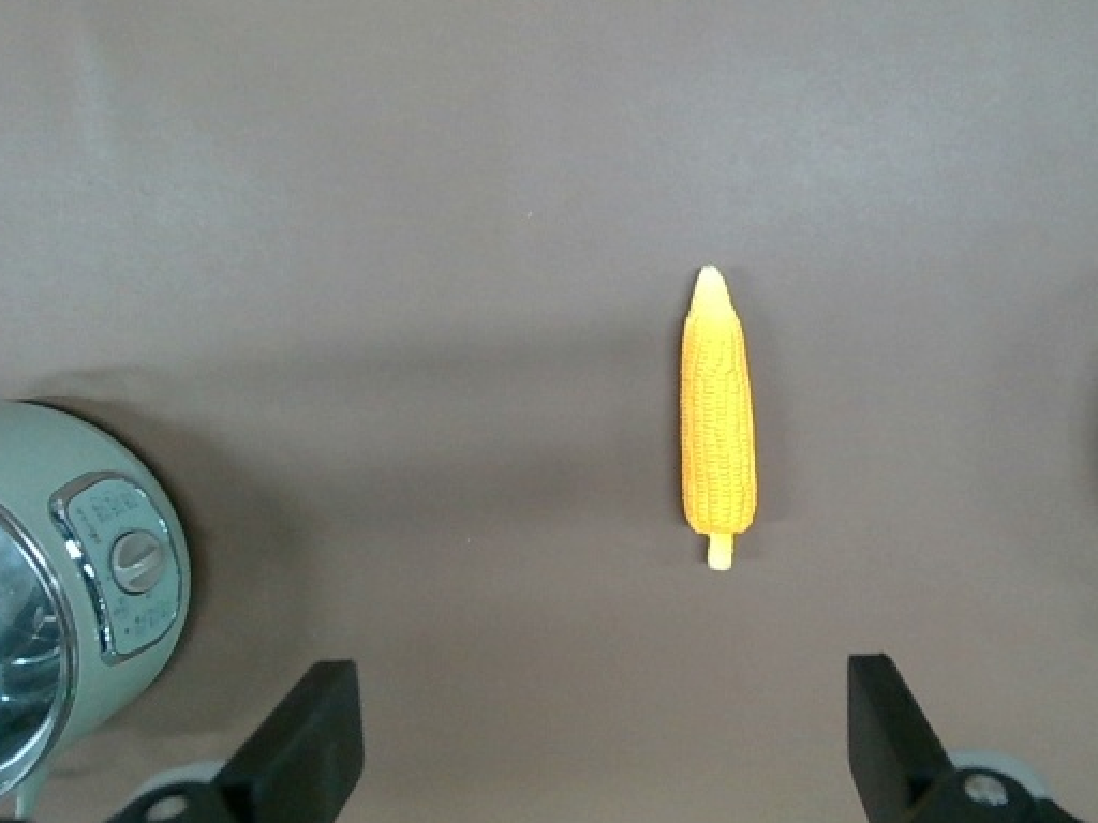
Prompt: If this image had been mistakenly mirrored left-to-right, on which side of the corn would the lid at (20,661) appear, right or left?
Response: right

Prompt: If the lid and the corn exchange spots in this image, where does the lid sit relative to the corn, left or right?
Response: right

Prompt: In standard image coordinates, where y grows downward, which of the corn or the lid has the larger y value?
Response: the lid

